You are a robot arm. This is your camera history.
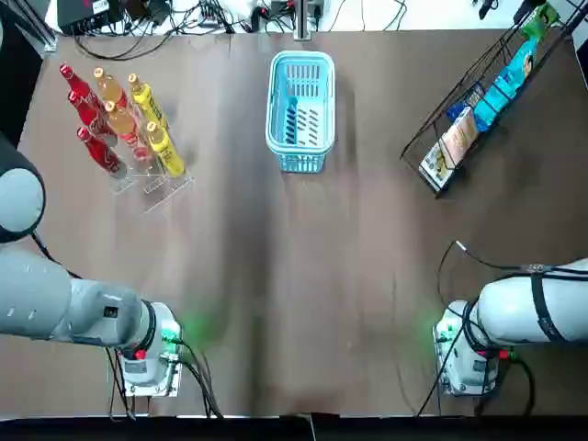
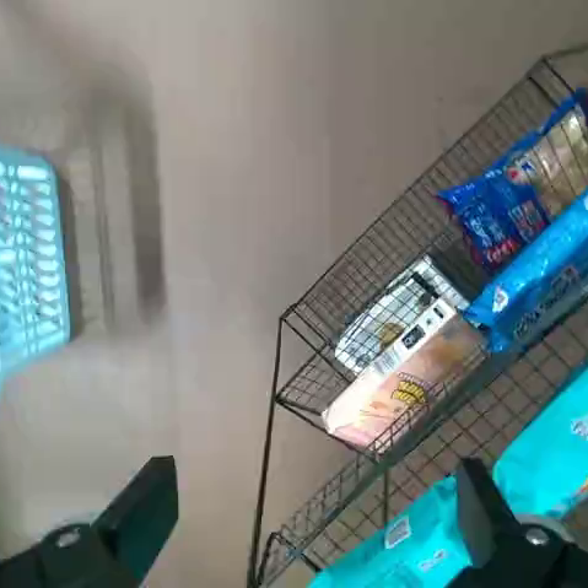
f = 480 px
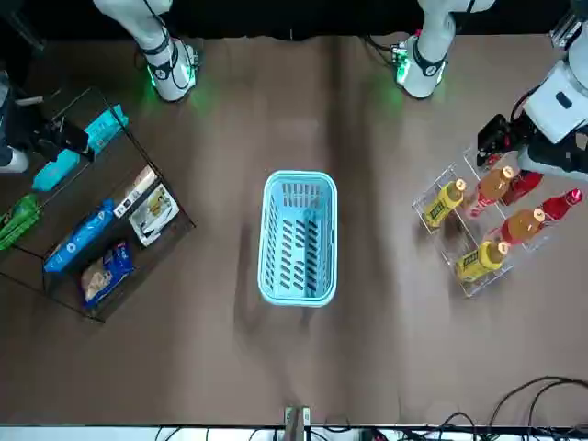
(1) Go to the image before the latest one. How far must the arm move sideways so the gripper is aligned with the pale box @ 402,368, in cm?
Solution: right by 5.5 centimeters
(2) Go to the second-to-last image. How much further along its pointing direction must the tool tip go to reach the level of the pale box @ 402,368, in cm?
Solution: 25.0 centimeters
